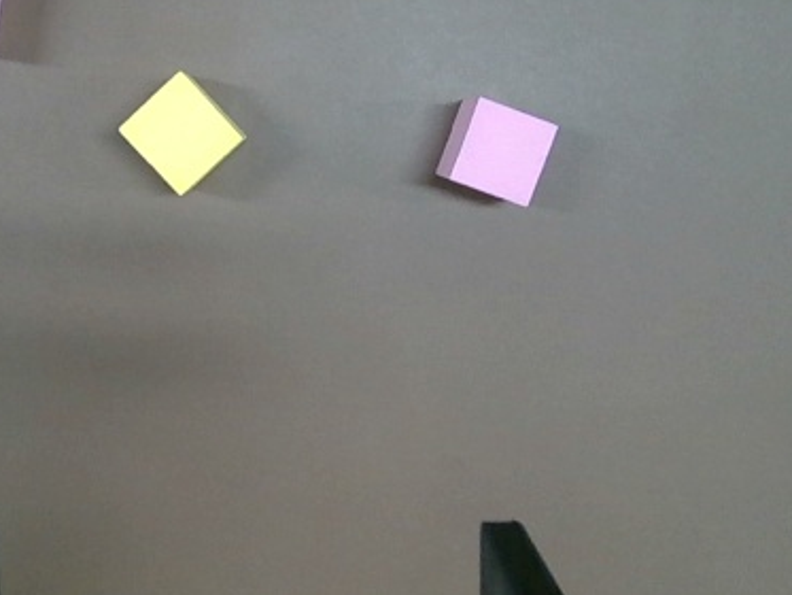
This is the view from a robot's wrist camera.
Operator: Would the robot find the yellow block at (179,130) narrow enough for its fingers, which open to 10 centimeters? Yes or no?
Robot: yes
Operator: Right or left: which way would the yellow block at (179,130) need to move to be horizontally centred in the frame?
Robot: right
